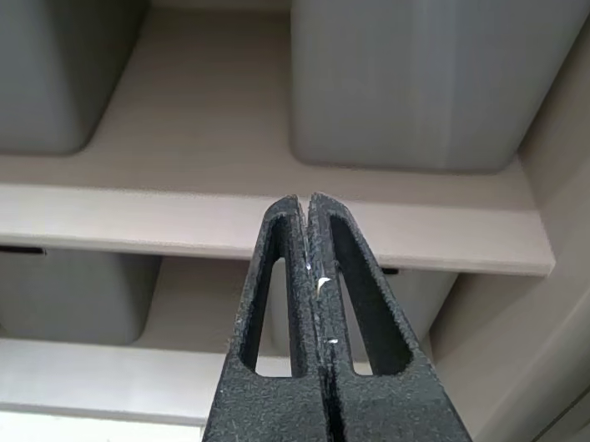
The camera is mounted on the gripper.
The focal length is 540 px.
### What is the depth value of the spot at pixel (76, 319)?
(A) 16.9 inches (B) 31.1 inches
(B)

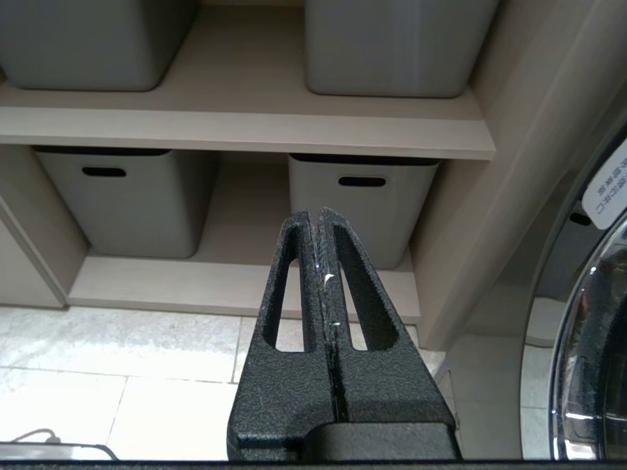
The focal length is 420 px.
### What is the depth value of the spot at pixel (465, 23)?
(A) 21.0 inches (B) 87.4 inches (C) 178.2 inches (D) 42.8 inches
(A)

